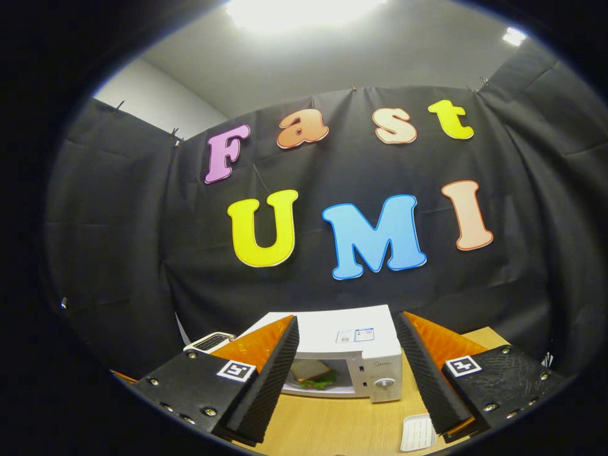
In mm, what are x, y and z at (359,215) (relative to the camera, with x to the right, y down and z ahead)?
(198, -51, 706)

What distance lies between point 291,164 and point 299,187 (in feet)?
0.401

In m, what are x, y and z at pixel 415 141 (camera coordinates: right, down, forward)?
(0.444, -0.420, 0.681)

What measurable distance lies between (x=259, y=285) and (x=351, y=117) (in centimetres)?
90.0

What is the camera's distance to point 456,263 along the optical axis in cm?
58.0

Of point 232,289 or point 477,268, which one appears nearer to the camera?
point 477,268

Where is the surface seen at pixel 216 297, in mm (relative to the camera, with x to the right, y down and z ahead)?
(-407, 346, 807)

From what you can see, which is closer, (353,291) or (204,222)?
(353,291)

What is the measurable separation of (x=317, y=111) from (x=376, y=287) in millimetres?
897

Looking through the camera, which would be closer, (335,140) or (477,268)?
(477,268)

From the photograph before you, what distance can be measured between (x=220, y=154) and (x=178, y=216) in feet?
1.290

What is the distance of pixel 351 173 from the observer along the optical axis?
2.394 feet

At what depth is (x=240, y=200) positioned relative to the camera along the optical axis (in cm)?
82.9

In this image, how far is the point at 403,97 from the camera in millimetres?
713

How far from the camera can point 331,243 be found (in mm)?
718

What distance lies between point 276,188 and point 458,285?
828 mm

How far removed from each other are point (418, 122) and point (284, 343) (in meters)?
0.986

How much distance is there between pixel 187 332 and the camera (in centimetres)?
72.4

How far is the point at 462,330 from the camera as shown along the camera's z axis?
50.1 centimetres

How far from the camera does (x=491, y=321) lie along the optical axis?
45.5 cm

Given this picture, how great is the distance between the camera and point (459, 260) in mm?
577
